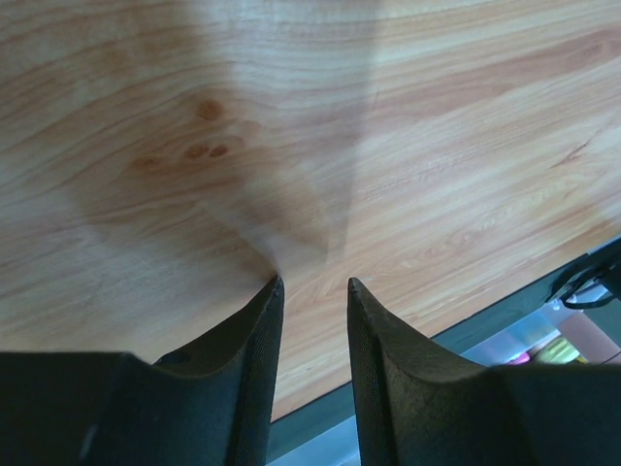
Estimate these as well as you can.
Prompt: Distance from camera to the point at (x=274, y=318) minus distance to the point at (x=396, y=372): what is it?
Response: ~0.053m

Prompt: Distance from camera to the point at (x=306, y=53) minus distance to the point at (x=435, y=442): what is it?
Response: ~0.035m

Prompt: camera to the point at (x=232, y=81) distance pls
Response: ~0.081m

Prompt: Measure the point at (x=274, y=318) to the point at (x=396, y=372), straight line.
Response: ~0.060m

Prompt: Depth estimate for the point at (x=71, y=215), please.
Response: ~0.086m

